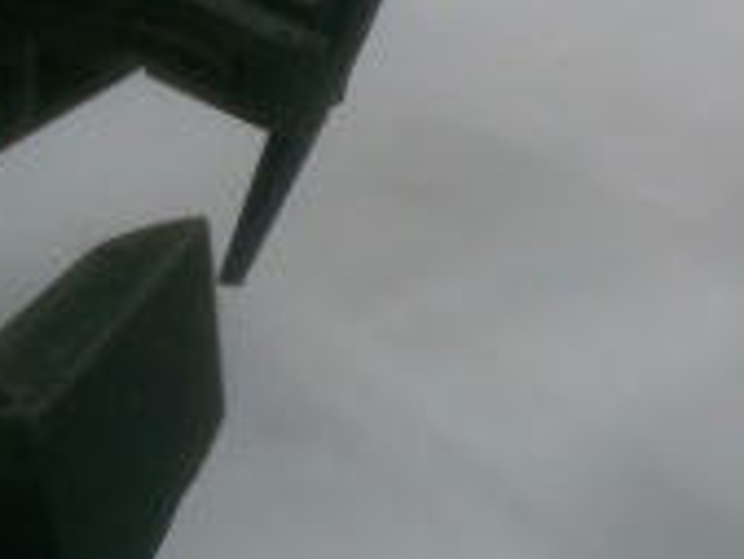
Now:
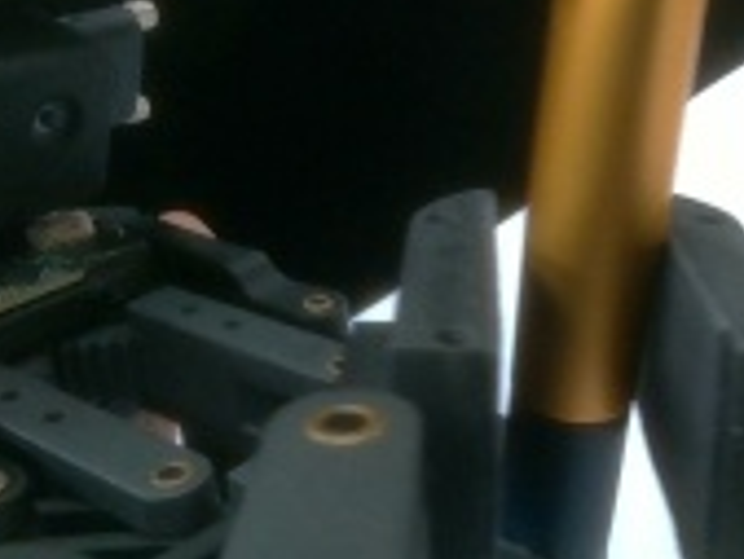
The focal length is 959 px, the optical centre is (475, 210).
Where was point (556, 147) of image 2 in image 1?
moved
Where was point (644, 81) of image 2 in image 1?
moved
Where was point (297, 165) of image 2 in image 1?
hidden
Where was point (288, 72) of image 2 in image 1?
out of view
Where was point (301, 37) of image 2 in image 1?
out of view
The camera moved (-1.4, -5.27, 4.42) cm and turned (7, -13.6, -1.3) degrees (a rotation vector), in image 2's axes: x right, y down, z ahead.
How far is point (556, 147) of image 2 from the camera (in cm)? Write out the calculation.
In image 1: it moved, so can't triangulate
Depth ≈ 8.9 cm
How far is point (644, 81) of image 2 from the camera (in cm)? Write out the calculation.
In image 1: it moved, so can't triangulate
Depth ≈ 8.6 cm
